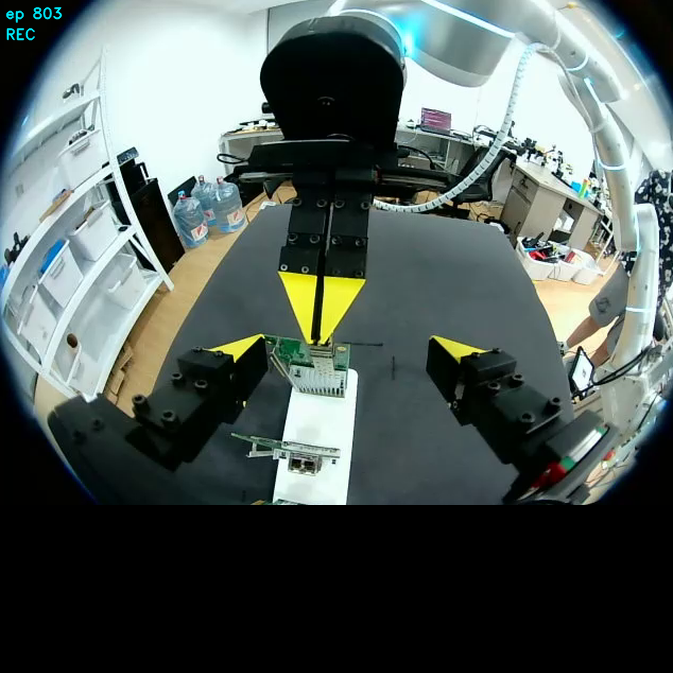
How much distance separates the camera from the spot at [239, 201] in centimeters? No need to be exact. 180 centimeters
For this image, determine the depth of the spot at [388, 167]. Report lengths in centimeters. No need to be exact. 12 centimeters
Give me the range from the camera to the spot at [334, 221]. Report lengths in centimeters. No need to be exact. 12 centimeters
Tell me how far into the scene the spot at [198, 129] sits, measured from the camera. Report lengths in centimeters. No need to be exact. 180 centimeters
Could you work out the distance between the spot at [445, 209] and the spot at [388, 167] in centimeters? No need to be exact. 207 centimeters
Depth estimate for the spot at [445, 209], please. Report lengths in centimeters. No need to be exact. 190 centimeters
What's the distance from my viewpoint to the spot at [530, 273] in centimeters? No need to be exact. 126 centimeters
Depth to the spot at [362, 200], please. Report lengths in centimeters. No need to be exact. 12 centimeters
